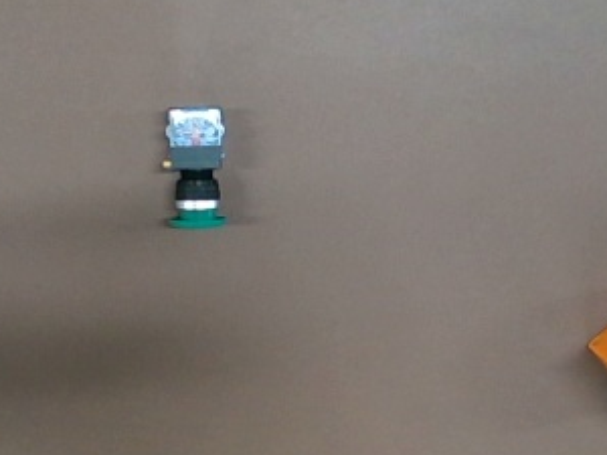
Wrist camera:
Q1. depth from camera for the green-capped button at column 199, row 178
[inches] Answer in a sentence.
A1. The distance from the camera to the green-capped button at column 199, row 178 comes out to 19.9 inches.

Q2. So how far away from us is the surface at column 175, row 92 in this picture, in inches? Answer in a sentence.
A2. The surface at column 175, row 92 has a depth from the camera of 20.3 inches.

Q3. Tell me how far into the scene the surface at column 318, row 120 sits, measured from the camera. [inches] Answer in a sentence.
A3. Measured from the camera, the surface at column 318, row 120 is 20.6 inches away.

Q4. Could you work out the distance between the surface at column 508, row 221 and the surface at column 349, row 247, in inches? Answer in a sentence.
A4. The vector from the surface at column 508, row 221 to the surface at column 349, row 247 has a length of 4.3 inches.

